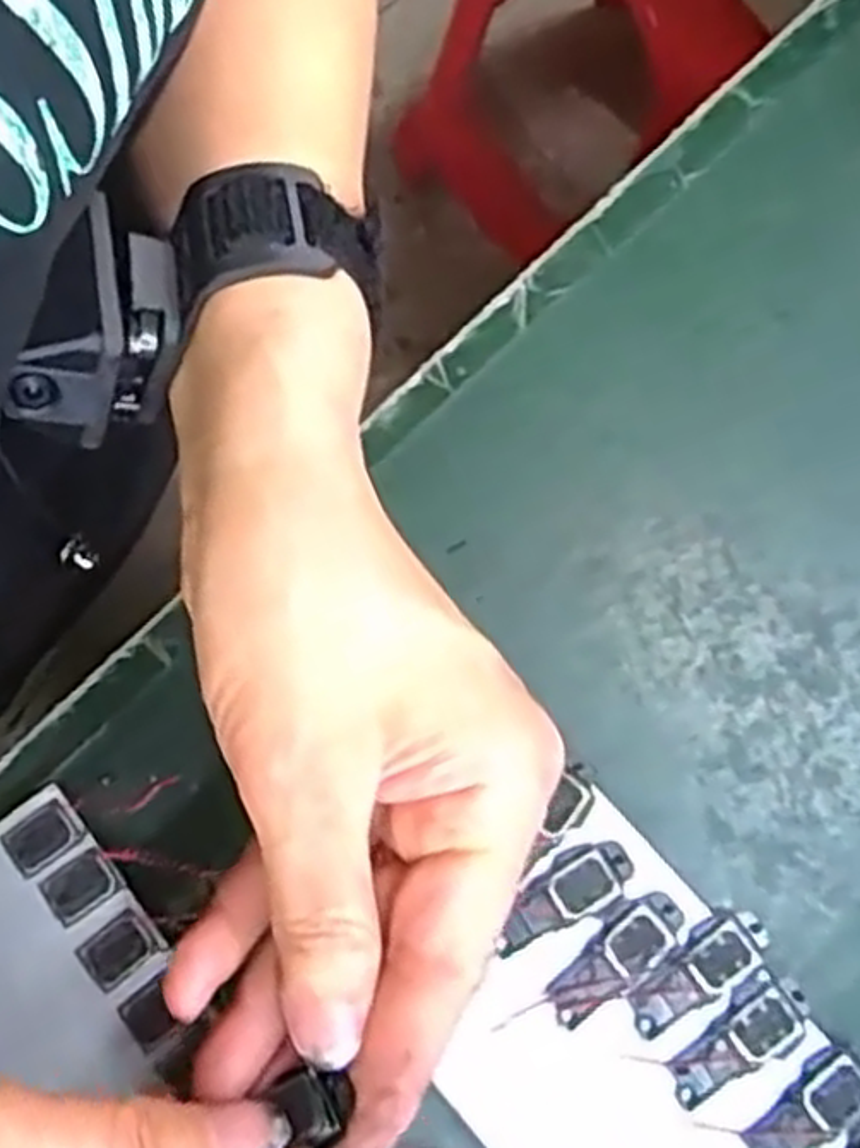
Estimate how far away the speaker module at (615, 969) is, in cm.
28.9
